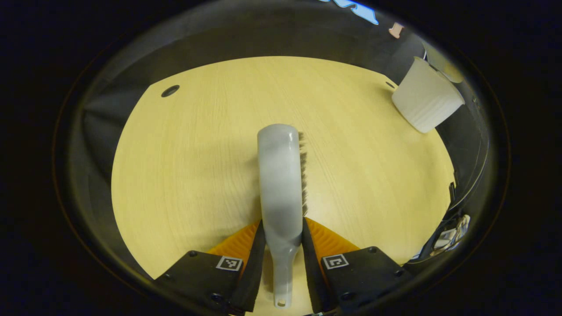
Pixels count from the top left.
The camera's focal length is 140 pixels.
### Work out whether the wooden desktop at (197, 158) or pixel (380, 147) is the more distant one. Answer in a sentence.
Seen from the camera, of the wooden desktop at (197, 158) and pixel (380, 147) the further one is pixel (380, 147).

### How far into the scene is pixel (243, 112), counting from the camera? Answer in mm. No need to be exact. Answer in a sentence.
The estimated depth of pixel (243, 112) from the camera is 208 millimetres.

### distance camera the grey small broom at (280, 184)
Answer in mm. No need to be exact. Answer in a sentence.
Along the camera's viewing axis, the grey small broom at (280, 184) is 106 millimetres out.

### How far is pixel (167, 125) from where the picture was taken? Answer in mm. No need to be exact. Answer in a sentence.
Seen from the camera, pixel (167, 125) lies at a depth of 181 millimetres.

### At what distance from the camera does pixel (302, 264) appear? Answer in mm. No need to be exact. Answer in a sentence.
In this image, the depth of pixel (302, 264) is roughly 117 millimetres.

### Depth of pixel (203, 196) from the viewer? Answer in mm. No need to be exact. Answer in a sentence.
In this image, the depth of pixel (203, 196) is roughly 151 millimetres.

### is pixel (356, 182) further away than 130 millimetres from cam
Yes.

